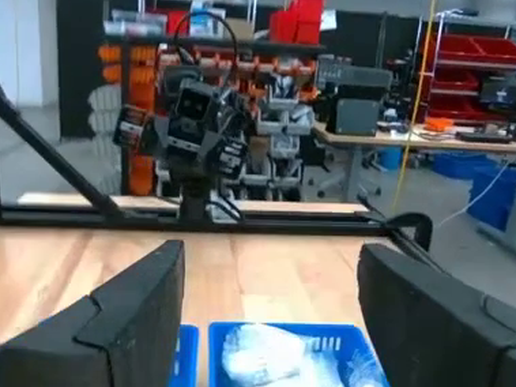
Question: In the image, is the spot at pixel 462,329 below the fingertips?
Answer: yes

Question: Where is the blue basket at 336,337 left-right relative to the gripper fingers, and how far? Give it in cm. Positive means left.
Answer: -10.0

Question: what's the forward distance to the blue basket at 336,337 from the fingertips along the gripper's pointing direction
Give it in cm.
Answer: 25.8

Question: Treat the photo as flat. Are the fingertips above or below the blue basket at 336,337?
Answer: above

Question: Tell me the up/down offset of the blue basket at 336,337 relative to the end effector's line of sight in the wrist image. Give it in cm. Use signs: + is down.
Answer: +24.2

